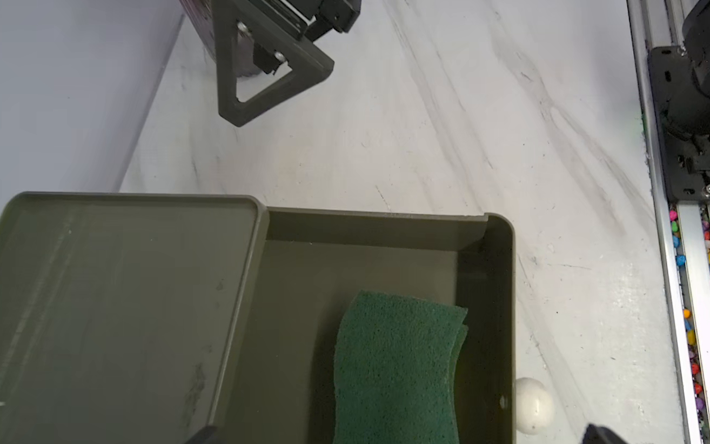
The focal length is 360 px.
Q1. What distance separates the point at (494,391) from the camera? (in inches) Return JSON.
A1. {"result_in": 8.5}

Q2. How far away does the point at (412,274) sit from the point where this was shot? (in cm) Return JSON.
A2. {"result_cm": 26.1}

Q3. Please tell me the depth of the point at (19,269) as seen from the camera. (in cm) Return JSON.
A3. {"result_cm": 27.8}

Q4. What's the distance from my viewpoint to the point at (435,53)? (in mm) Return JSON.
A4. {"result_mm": 521}

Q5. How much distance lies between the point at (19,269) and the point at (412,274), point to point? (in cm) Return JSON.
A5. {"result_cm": 26.3}

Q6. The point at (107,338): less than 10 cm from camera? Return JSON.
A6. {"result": false}

